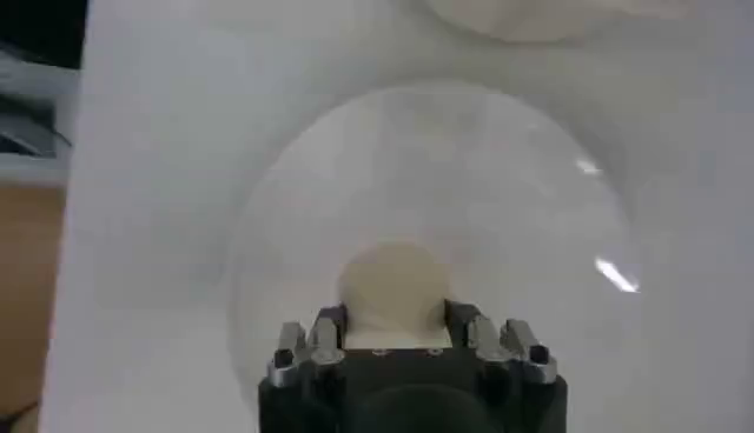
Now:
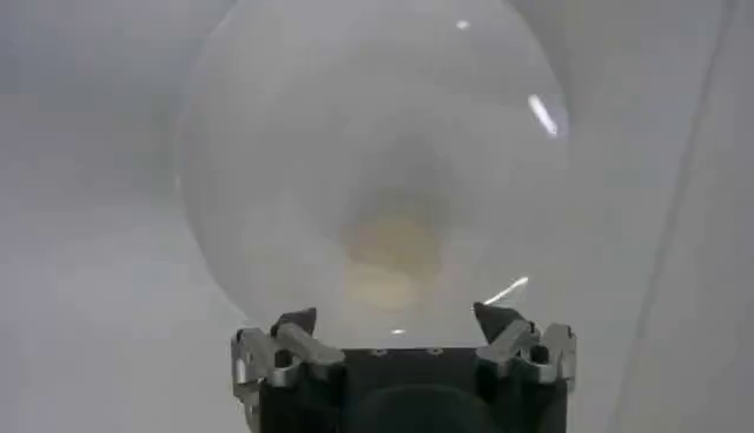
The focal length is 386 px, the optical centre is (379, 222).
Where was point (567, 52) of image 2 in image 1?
[642, 148]
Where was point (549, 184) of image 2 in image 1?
[641, 293]
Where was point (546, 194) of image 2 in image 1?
[638, 306]
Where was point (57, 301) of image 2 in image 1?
out of view
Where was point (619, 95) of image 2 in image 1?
[710, 185]
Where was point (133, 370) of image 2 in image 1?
out of view
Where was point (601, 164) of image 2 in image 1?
[700, 263]
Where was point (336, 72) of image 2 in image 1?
[394, 204]
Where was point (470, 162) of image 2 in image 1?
[547, 281]
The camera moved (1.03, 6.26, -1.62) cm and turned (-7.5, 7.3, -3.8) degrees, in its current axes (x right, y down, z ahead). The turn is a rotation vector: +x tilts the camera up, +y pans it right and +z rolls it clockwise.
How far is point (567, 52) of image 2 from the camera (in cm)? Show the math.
Same point in image 1: (642, 148)
Lens distortion: small
Without the rotation = (642, 148) rotated by (7.5, -7.3, 3.8) degrees = (587, 117)
Parallax in y = 117 − 52 = 65 px
Pixels from centre = 117 − 222 = -105 px
Depth = (focal length × move down − pixels from centre × move ahead) / parallax = (386 × 6.26 − (-105) × (-1.62)) / 65 = (2416.36 − 170.1) / 65 = 2246.26 / 65 = 34.6 cm
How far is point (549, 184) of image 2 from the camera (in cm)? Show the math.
Same point in image 1: (641, 293)
Lens distortion: small
Without the rotation = (641, 293) rotated by (7.5, -7.3, 3.8) degrees = (568, 253)
Parallax in y = 253 − 184 = 69 px
Pixels from centre = 253 − 222 = 31 px
Depth = (focal length × move down − pixels from centre × move ahead) / parallax = (386 × 6.26 − 31 × (-1.62)) / 69 = (2416.36 − (-50.22)) / 69 = 2466.58 / 69 = 35.7 cm
